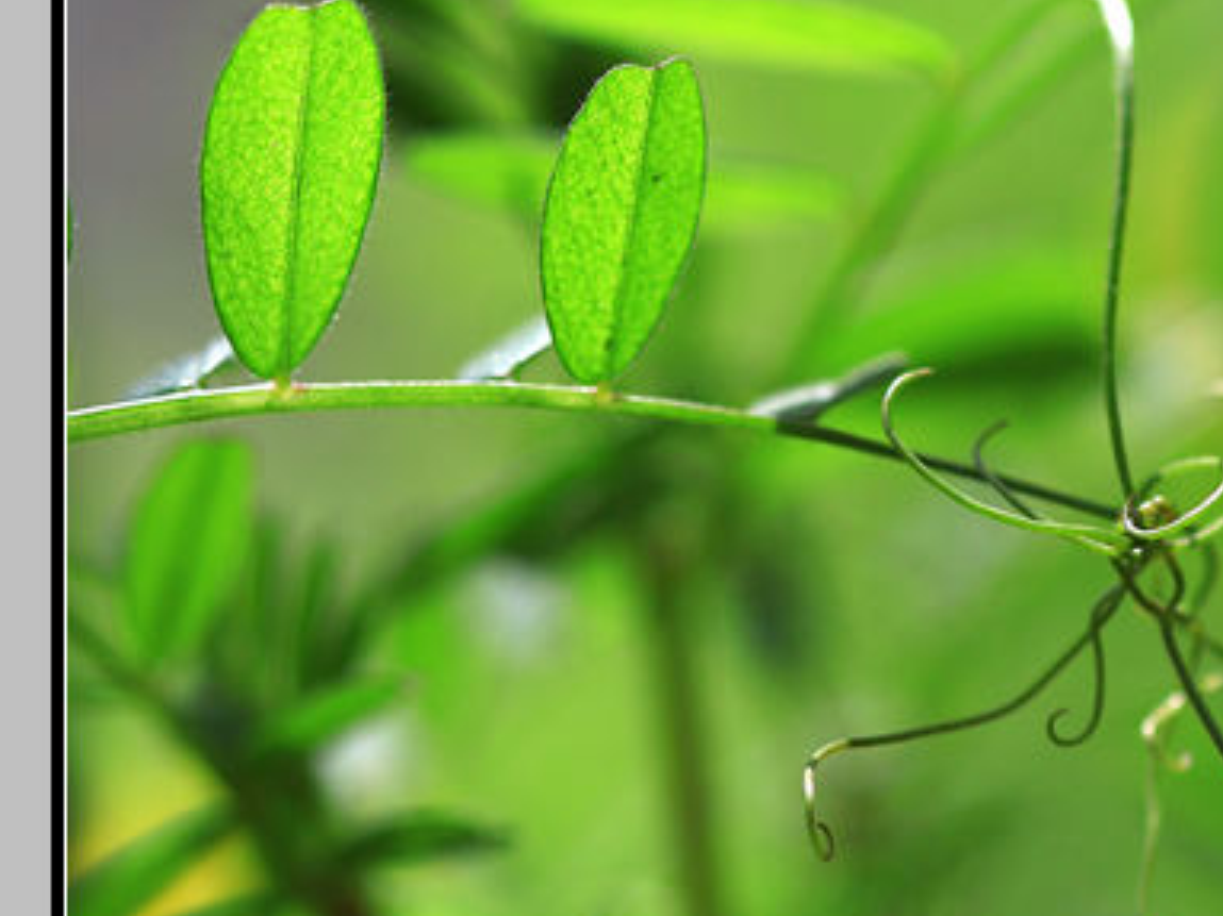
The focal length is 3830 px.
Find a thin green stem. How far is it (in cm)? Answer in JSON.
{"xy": [528, 400], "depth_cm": 17.4}
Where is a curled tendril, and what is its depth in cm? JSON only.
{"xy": [975, 716], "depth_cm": 22.5}
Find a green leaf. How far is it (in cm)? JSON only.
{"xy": [723, 20], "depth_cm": 20.8}
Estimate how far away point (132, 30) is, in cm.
32.2
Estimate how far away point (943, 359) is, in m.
0.230
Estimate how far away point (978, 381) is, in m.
0.233
